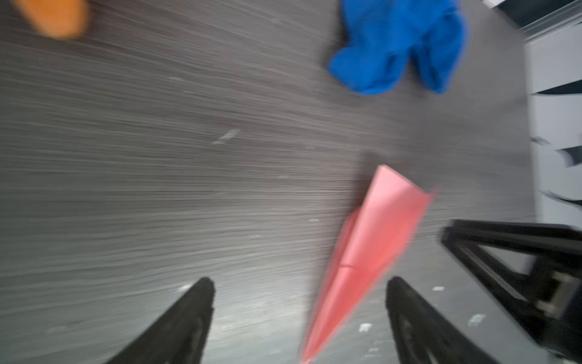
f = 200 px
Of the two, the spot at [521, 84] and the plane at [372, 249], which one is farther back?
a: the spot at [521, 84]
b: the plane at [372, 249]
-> a: the spot at [521, 84]
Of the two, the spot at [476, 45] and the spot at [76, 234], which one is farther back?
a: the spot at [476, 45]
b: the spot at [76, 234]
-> a: the spot at [476, 45]
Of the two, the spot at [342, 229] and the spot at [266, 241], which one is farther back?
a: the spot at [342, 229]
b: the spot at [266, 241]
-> a: the spot at [342, 229]
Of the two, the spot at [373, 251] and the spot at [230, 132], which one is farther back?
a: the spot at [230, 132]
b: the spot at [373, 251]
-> b: the spot at [373, 251]
